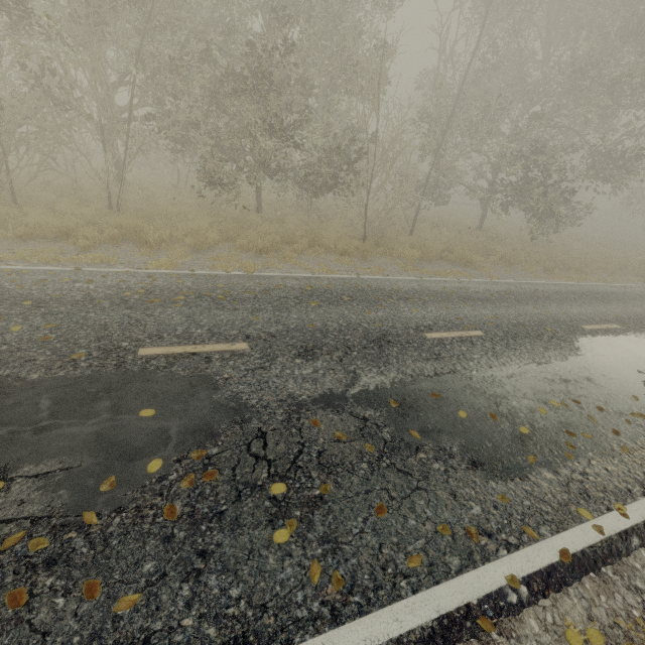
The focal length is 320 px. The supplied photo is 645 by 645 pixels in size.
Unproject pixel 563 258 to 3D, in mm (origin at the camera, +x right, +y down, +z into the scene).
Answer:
(12221, -3240, 16328)

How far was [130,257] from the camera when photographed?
842 centimetres

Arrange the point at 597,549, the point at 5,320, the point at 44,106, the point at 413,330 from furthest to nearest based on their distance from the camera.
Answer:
the point at 44,106 → the point at 413,330 → the point at 5,320 → the point at 597,549

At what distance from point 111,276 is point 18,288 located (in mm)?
1477

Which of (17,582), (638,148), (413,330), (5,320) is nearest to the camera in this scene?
(17,582)

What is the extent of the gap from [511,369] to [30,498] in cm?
658

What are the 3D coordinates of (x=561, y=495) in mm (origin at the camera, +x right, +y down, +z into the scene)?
(2666, 1925, 3592)

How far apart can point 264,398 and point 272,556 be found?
1.79 m

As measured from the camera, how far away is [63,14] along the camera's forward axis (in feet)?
29.5

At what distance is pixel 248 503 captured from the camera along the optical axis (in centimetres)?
291

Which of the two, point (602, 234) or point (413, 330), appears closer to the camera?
point (413, 330)

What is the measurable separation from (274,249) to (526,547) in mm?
9787

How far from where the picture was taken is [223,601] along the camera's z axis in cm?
230

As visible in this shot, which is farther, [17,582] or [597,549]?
[597,549]

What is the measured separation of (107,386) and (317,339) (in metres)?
3.08

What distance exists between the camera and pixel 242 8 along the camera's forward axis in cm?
1223

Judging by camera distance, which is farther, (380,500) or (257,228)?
(257,228)

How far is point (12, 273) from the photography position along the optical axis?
6.12m

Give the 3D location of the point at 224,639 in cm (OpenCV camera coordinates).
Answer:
(-65, 210, 213)

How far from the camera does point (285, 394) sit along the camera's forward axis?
4.21 m

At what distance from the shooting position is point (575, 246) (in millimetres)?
23078

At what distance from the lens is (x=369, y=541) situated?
2.81 meters

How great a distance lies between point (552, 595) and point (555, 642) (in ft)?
1.15
